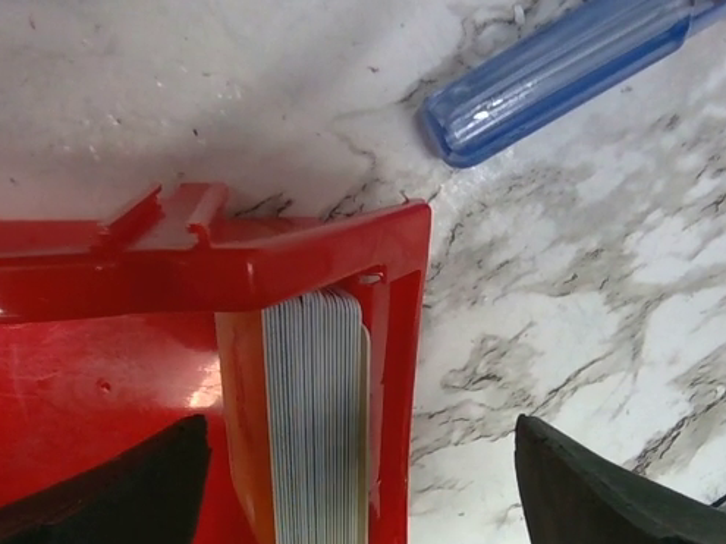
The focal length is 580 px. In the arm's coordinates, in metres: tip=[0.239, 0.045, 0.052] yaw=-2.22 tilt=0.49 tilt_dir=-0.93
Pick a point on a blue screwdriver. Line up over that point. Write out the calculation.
Blue screwdriver: pixel (605, 40)
Where the gripper would land: (360, 431)
Offset right in the image ~ 0.065 m
Offset up in the image ~ 0.092 m
Image right, in the arm's axes = (cos(yaw), sin(yaw)) = (cos(-2.22), sin(-2.22)) = (-0.605, -0.797)
Image up, in the arm's axes = (-sin(yaw), cos(yaw)) = (0.797, -0.605)
Move = offset right * image right + offset up * image up = 0.065 * (-0.605, -0.797) + 0.092 * (0.797, -0.605) = (0.034, -0.107) m
New position = tip + move = (0.239, 0.045) + (0.034, -0.107) = (0.273, -0.062) m
Length of the move = sqrt(0.034**2 + (-0.107)**2) = 0.112 m
Lined up to begin with (within 0.02 m)? 0.112 >= 0.02, so no
